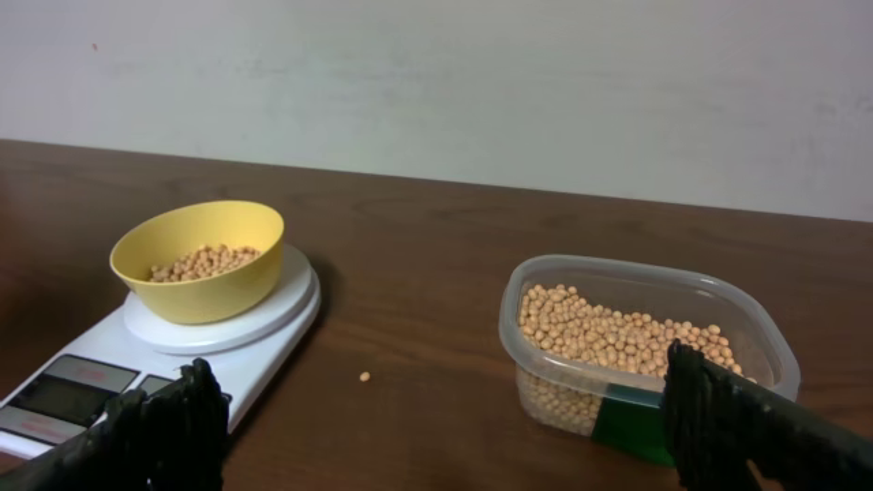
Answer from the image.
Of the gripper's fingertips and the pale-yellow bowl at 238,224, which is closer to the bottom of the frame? the gripper's fingertips
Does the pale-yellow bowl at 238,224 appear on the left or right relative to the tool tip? left
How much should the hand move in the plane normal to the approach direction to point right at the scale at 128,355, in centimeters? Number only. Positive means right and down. (-21.4, 12.8)
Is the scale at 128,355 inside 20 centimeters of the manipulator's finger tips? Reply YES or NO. NO
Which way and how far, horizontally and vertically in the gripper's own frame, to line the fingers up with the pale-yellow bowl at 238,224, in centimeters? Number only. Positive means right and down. (-16.6, 6.9)
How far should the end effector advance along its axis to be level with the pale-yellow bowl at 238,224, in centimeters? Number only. 27.3
